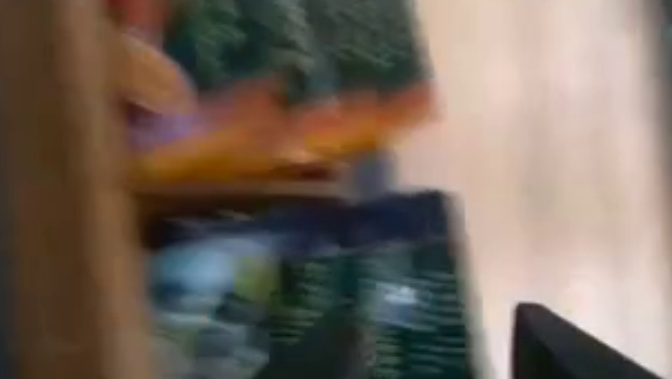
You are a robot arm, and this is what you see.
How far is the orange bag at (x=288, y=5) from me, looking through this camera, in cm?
It's roughly 18.8 cm from the lens.

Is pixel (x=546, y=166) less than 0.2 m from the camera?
no

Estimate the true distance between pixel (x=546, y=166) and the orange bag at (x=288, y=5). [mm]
Close to 263 mm.

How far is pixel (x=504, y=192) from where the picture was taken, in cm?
About 37.1 cm.

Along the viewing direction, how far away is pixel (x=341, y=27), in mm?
The camera is 189 mm from pixel (x=341, y=27).

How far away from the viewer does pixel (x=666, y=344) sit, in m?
I'd say 0.468 m.

